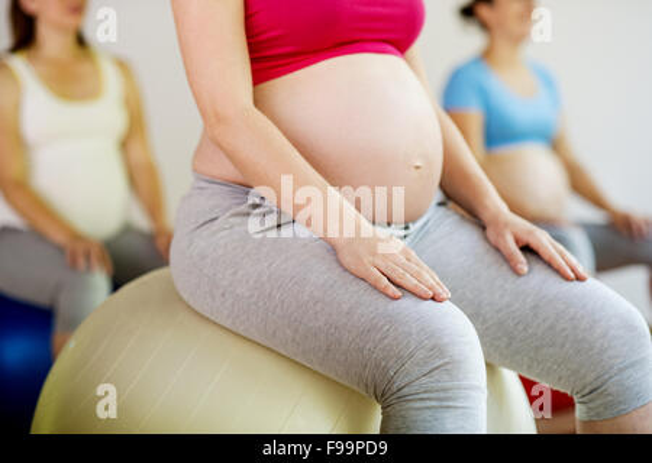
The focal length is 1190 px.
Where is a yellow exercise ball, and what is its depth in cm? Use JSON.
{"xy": [206, 376], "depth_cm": 154.2}
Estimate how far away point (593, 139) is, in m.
3.658
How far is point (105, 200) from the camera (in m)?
2.713
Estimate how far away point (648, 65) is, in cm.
366.5
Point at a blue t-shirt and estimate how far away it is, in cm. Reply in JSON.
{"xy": [504, 104], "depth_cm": 293.6}
